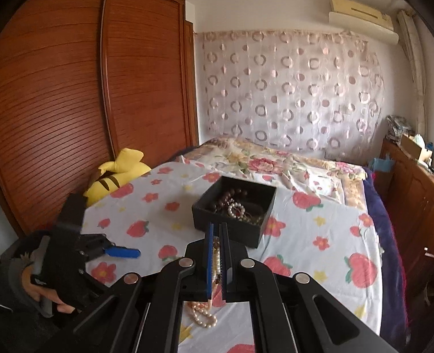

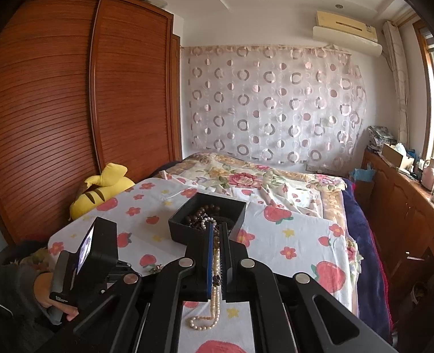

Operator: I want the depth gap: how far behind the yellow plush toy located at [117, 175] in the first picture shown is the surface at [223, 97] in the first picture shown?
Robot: 4.5 ft
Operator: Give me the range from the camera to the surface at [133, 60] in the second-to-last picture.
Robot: 2.6 ft
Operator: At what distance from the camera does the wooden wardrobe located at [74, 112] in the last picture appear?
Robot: 2.1 ft
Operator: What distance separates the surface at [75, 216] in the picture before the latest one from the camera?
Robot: 0.4 ft
